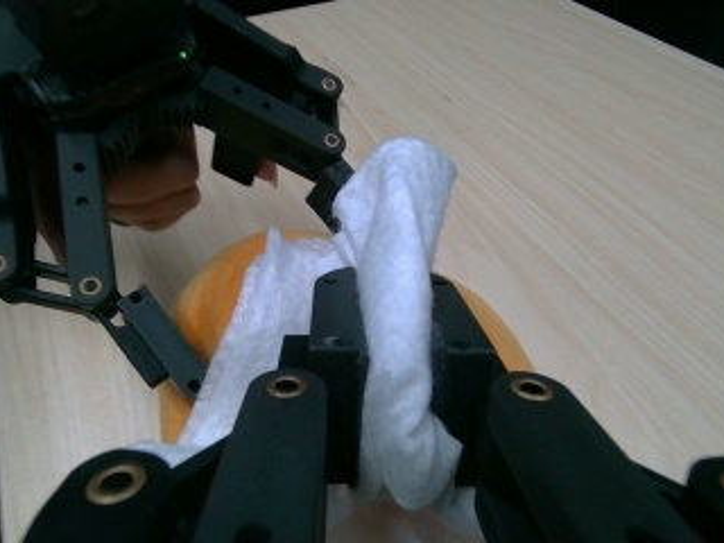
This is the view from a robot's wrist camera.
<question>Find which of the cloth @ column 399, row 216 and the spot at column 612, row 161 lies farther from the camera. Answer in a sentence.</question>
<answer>When the cloth @ column 399, row 216 and the spot at column 612, row 161 are compared by camera distance, the farther is the spot at column 612, row 161.</answer>
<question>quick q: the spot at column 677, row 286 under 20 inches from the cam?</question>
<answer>yes</answer>
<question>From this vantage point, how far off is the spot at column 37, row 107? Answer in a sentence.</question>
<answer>Measured from the camera, the spot at column 37, row 107 is 138 millimetres away.</answer>
